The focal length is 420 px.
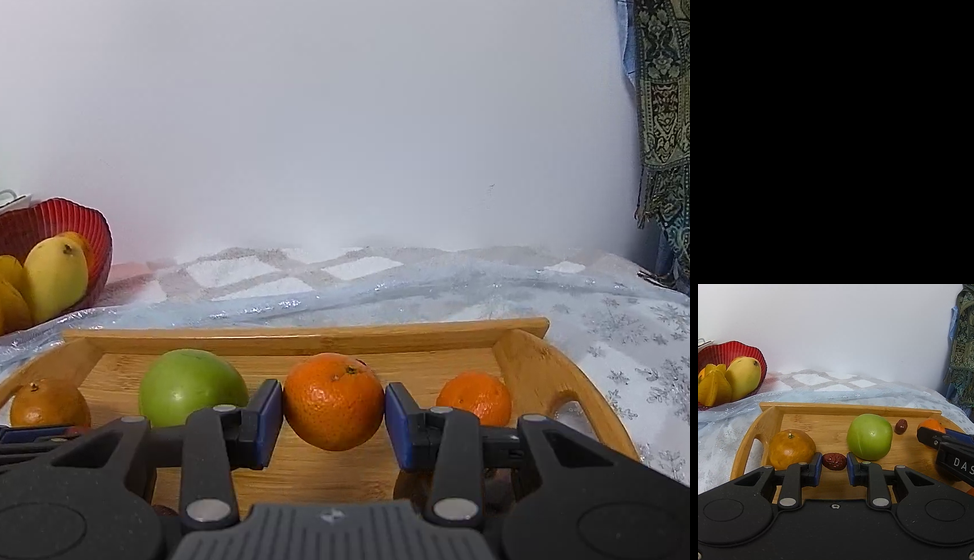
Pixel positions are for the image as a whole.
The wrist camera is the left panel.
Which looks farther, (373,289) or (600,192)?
(600,192)

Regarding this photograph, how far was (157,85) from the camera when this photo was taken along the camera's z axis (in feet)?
1.637

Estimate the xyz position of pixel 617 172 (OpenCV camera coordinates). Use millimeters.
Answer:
(406, -163, 525)

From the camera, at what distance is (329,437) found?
131 millimetres

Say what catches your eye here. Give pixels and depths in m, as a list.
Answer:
- orange (333, 400): 0.132 m

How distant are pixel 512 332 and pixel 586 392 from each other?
0.281ft

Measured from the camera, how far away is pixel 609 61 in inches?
17.96

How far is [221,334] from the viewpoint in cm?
29.7

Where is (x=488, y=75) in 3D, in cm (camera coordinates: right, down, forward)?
(18.8, -26.6, 48.5)

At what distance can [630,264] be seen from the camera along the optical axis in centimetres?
46.5

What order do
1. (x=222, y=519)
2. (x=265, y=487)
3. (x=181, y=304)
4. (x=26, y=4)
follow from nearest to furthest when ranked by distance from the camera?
(x=222, y=519) → (x=265, y=487) → (x=181, y=304) → (x=26, y=4)

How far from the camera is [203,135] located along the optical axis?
531 mm

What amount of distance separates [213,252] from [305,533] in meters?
0.586

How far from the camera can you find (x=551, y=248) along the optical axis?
0.558 m

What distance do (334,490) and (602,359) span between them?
0.223 m

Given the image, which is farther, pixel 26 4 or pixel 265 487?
pixel 26 4

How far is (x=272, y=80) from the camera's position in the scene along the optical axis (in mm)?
499

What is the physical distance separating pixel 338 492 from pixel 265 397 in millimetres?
99
